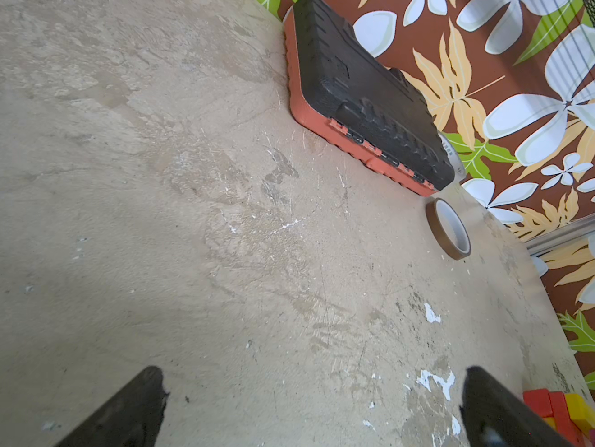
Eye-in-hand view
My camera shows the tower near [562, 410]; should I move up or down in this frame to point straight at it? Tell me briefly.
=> Down, as the camera sees it.
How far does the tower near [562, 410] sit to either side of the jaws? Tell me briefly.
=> 12 inches right or so.
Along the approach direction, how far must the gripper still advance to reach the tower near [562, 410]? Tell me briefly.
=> It's 6 inches.
